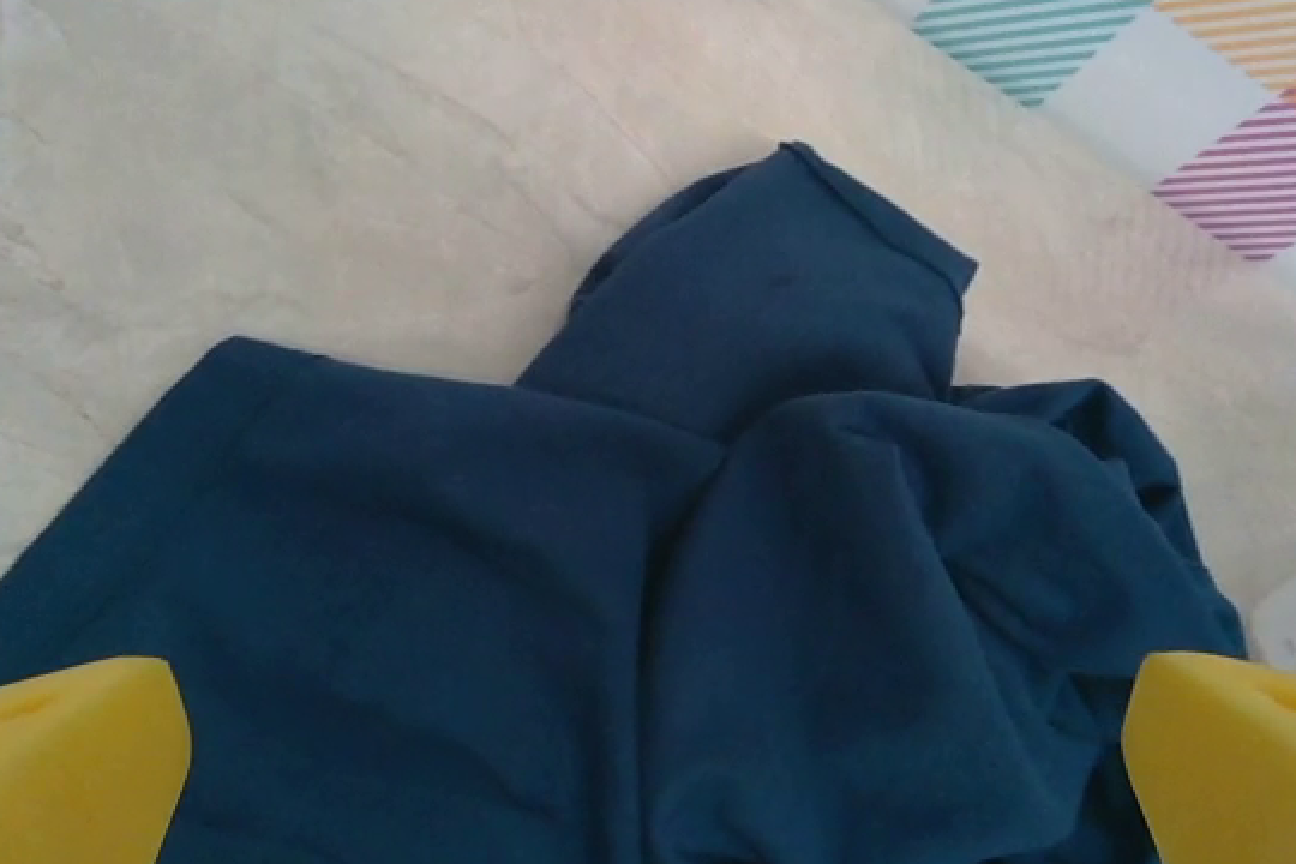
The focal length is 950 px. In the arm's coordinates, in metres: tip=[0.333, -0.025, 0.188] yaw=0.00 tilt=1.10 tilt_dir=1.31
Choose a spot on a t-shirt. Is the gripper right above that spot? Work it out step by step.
T-shirt: at (685, 565)
Going straight down, the gripper lands at: (337, 854)
Offset right in the image ≈ 0.074 m
Offset up in the image ≈ 0.069 m
Image right, in the arm's axes = (cos(yaw), sin(yaw)) = (cos(0.00), sin(0.00)) = (1.000, 0.000)
Image up, in the arm's axes = (-sin(yaw), cos(yaw)) = (0.000, 1.000)
Move = offset right · image right + offset up · image up = 0.074 · (1.000, 0.000) + 0.069 · (0.000, 1.000) = (0.074, 0.069) m
New position = tip + move = (0.333, -0.025) + (0.074, 0.069) = (0.407, 0.044) m
Length of the move = √(0.074² + 0.069²) = 0.101 m
Lined up (within 0.02 m)? 0.101 ≥ 0.02, so no
